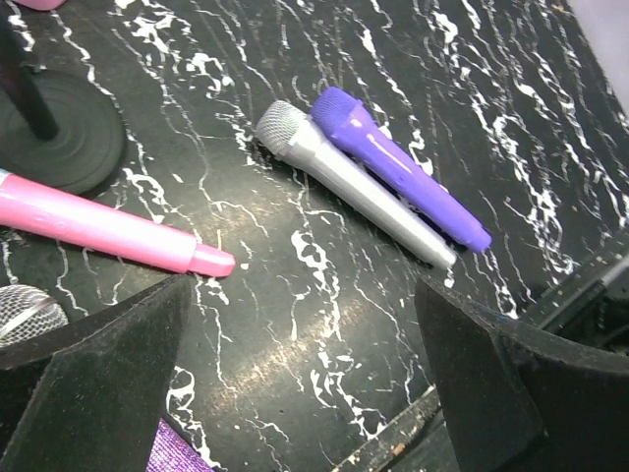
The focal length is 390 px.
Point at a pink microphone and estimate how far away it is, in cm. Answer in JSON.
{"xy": [37, 208], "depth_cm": 25.5}
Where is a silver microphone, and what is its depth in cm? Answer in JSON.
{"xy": [31, 314], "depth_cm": 24.3}
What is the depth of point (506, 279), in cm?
44.3
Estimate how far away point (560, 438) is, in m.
0.07
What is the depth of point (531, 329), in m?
0.09
